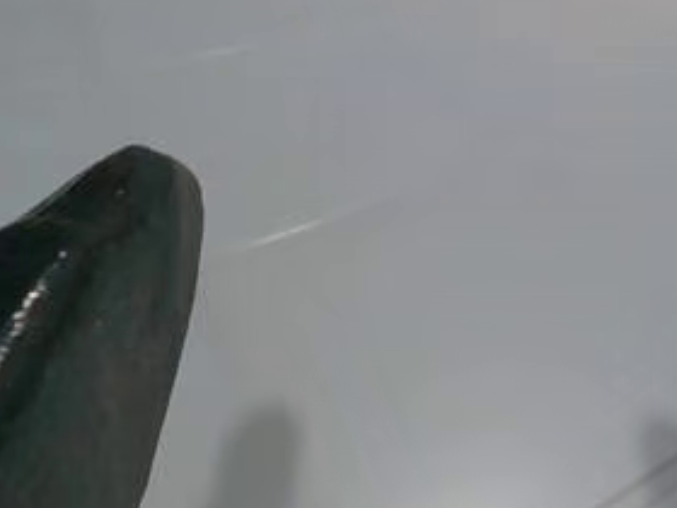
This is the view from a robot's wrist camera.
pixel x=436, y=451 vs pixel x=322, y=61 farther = pixel x=322, y=61
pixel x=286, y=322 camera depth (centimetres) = 23.5
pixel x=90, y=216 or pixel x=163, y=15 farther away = pixel x=163, y=15
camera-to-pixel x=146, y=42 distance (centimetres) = 36.5
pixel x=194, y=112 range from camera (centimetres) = 31.9
